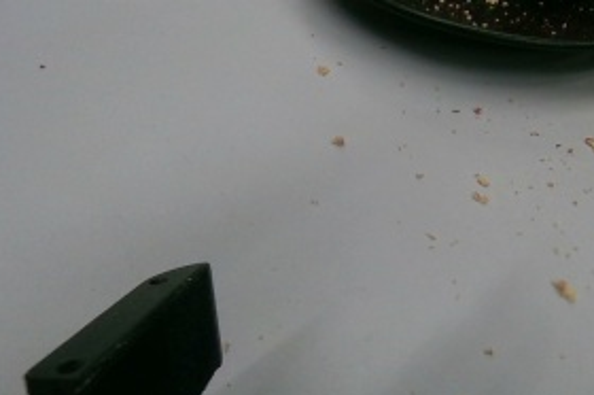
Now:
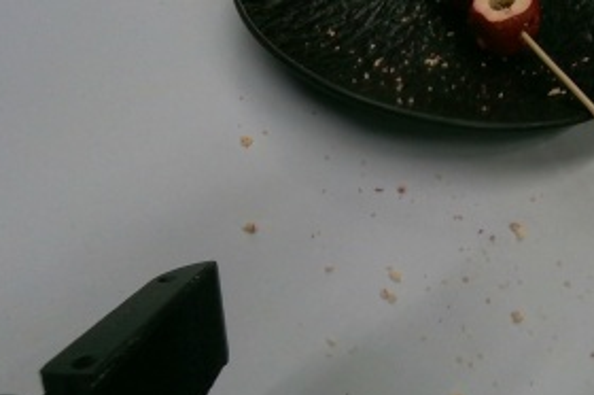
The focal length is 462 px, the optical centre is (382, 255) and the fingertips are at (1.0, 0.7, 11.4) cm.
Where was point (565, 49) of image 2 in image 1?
out of view
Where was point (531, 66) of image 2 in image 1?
[587, 4]
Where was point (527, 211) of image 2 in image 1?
out of view
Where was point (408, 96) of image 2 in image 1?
[481, 22]
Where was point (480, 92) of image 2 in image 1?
[544, 23]
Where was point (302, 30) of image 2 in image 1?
out of view
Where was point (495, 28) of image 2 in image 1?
out of view
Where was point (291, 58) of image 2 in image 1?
out of view
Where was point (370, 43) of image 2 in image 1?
out of view
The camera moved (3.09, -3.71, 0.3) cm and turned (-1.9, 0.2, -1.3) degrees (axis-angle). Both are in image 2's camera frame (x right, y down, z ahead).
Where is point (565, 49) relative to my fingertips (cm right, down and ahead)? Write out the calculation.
Match in image 1: out of view, so can't triangulate
Depth by eye ~ 21.8 cm
Right of the camera = (x - centre x) * depth / focal length = (565 - 382) * 21.8 / 462 = 8.6 cm
Down from the camera = (y - centre y) * depth / focal length = (49 - 255) * 21.8 / 462 = -9.7 cm
From the fingertips = (right, down, depth) - fingertips = (8.6, -9.7, 21.8) - (1.0, 0.7, 11.4) = (7.6, -10.4, 10.4) cm
If I closed now, would that point be between the fingertips? no
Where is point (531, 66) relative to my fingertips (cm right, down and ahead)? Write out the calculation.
Match in image 1: (587, 4)
Lens distortion: small
Corrected for the turn = (587, 4) rotated by (1.9, -0.2, 1.3) degrees = (595, -11)
Disparity in y = -11 - 66 = -77 px
Pixels from centre = -11 - 255 = -266 px
Depth = (focal length * move down - pixels from centre * move ahead) / disparity = (462 * (-3.71) - (-266) * 0.3) / (-77) = (-1714.02 - (-79.8)) / (-77) = -1634.22 / (-77) = 21.2 cm
Right of the camera = (x - centre x) * depth / focal length = (531 - 382) * 21.2 / 462 = 6.8 cm
Down from the camera = (y - centre y) * depth / focal length = (66 - 255) * 21.2 / 462 = -8.7 cm
From the fingertips = (right, down, depth) - fingertips = (6.8, -8.7, 21.2) - (1.0, 0.7, 11.4) = (5.8, -9.4, 9.8) cm
If I closed now, would that point be between the fingertips? no
